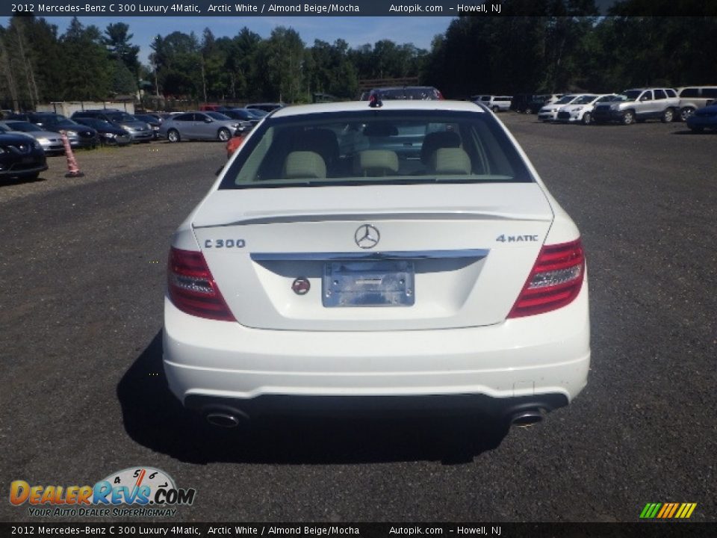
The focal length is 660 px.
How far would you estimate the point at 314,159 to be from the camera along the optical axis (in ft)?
12.2

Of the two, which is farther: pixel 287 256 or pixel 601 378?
pixel 601 378

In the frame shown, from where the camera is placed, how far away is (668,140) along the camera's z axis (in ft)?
80.3

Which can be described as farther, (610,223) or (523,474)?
(610,223)

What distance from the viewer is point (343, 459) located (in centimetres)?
325

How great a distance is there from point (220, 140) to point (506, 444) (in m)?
30.3

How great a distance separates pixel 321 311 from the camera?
2773mm

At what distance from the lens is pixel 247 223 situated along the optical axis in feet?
9.15

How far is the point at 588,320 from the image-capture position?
290 centimetres

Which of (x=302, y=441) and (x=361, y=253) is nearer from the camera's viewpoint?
(x=361, y=253)

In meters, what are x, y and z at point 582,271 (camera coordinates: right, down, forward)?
(0.99, 0.01, 2.94)

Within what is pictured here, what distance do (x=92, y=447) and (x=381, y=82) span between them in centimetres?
2514

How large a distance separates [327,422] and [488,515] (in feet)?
3.55

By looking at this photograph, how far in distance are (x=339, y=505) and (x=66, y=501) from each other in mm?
1229

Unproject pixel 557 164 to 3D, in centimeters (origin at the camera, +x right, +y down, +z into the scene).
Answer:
(500, -263, 1669)

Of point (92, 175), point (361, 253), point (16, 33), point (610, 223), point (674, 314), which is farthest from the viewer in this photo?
point (16, 33)

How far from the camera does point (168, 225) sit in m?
9.30

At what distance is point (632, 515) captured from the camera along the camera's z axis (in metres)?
2.77

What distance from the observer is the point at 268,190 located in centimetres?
328

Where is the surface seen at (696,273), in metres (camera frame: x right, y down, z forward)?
(3.11, 0.04, 6.12)

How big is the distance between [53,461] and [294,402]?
1.36 m

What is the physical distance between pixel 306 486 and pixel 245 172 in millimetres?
1710

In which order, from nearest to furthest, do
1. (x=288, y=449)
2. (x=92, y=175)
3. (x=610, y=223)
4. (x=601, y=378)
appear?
(x=288, y=449) → (x=601, y=378) → (x=610, y=223) → (x=92, y=175)
